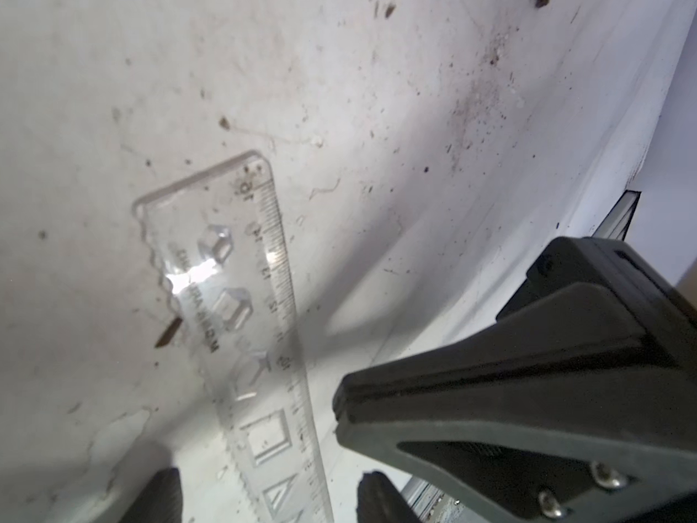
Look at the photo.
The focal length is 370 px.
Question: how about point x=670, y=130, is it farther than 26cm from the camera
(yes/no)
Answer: yes

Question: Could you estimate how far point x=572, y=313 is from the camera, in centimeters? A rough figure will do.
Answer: 12cm

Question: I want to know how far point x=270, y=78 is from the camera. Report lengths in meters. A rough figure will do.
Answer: 0.08m

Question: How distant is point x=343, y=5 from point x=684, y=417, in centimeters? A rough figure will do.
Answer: 12cm

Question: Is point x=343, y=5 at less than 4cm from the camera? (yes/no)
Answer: no

